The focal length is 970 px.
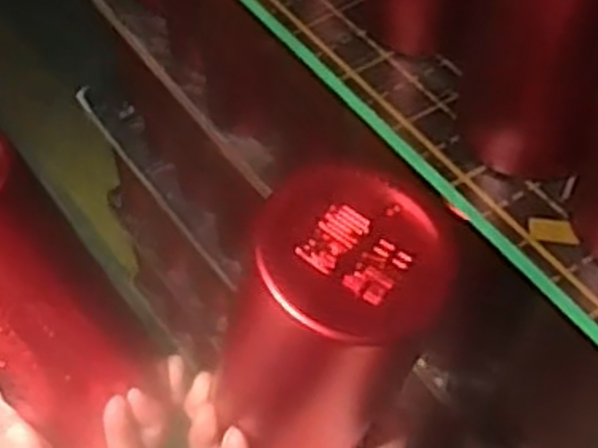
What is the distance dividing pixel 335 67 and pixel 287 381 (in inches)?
9.89

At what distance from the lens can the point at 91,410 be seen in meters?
0.508

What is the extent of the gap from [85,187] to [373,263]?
1.483 metres

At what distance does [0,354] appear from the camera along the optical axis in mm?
458

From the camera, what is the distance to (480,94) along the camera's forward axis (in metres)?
0.564

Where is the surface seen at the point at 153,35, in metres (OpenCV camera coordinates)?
(-0.150, -0.193, 0.987)

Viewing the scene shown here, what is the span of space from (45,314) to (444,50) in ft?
0.957

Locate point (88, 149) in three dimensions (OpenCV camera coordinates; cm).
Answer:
(-41.2, -14.7, 185.9)

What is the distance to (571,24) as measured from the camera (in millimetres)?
482

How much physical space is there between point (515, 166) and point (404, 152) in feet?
0.214

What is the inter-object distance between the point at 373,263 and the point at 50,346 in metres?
0.174

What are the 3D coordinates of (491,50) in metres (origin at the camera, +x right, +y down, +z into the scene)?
(0.103, -0.094, 0.546)

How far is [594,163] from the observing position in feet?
1.629

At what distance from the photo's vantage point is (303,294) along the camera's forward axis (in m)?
0.377

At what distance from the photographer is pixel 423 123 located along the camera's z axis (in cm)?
59.3

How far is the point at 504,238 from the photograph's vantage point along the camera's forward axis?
536 mm

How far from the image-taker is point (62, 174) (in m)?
1.833
